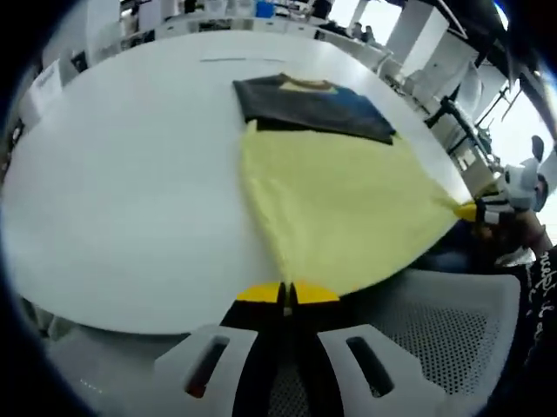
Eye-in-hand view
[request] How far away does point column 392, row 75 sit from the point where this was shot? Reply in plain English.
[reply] The depth is 2326 mm.
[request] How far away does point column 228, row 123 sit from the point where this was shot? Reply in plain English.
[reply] The depth is 241 mm.
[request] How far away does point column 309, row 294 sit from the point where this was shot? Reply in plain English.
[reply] The depth is 91 mm.
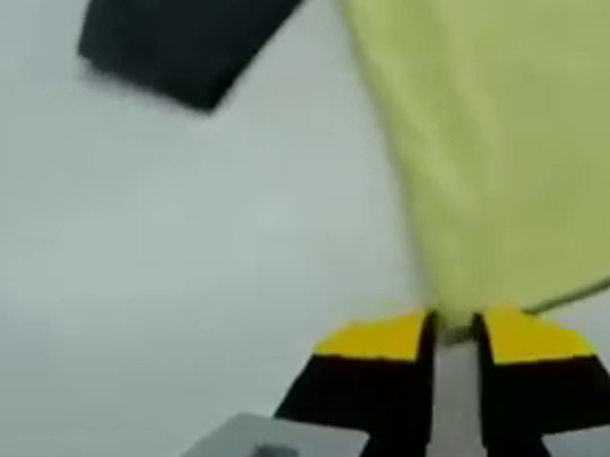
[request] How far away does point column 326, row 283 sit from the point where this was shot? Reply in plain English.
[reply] The depth is 144 mm.
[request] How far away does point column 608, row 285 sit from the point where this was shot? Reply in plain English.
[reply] The depth is 122 mm.
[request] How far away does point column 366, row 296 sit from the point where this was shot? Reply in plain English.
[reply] The depth is 140 mm.
